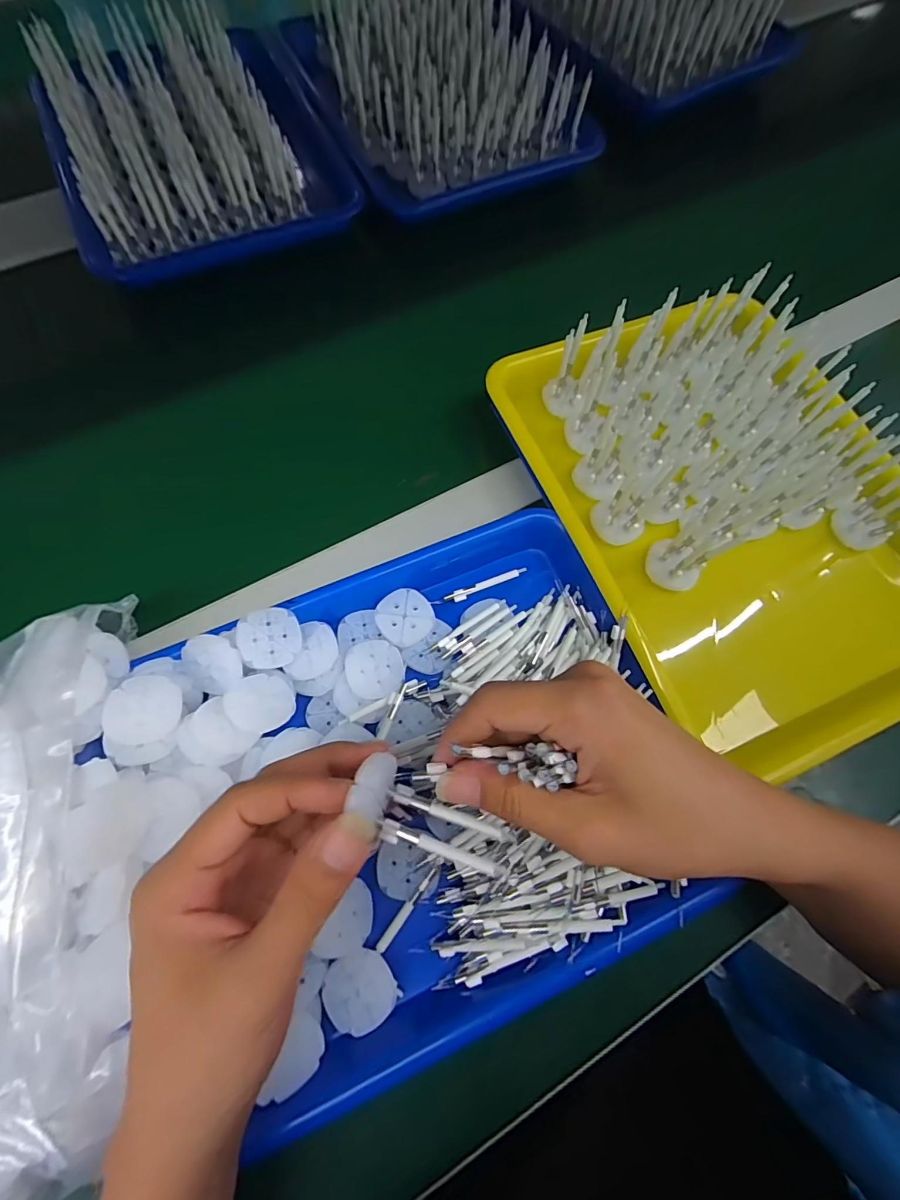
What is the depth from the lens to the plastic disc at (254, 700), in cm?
26.8
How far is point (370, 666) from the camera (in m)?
0.286
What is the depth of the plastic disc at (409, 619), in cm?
30.1
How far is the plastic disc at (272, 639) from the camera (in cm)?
27.7
